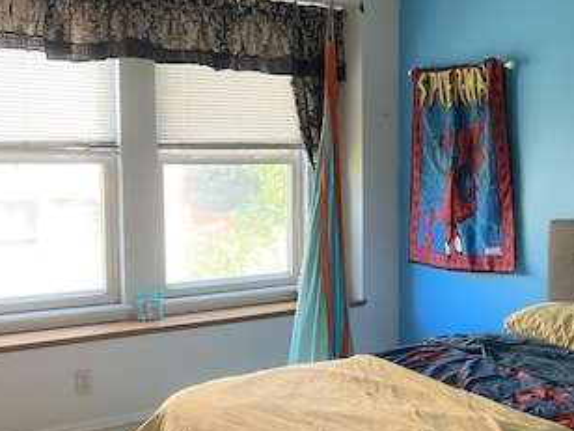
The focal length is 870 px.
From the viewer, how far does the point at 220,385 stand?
2921mm

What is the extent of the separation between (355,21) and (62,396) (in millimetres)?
2477

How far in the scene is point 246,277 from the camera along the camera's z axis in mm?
4960

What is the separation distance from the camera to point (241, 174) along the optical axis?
4905 mm

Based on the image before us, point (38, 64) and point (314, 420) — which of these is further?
point (38, 64)

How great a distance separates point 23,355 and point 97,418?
485 millimetres

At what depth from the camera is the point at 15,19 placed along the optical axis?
13.7 ft

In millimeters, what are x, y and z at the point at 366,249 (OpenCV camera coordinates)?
(451, 191, 4943)

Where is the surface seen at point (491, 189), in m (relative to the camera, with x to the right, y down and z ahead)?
(1.02, -0.13, 4.30)

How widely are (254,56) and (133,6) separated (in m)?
0.69

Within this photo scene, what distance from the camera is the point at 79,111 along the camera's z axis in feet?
14.5

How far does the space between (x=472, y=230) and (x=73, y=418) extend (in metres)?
2.14

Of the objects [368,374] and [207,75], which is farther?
[207,75]

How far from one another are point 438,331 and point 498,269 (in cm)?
64

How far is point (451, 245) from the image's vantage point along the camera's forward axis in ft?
15.0

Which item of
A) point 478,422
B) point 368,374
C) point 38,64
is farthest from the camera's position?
point 38,64

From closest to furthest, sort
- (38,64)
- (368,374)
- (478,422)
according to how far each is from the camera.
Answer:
(478,422), (368,374), (38,64)

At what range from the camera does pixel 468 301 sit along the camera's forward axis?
179 inches

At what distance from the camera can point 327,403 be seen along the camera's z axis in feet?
8.82

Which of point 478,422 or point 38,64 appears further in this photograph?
point 38,64

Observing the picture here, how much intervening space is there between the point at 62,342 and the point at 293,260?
1440 mm

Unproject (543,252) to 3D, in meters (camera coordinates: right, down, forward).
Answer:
(1.23, 0.18, 4.10)

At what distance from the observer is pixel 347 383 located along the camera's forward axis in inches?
114
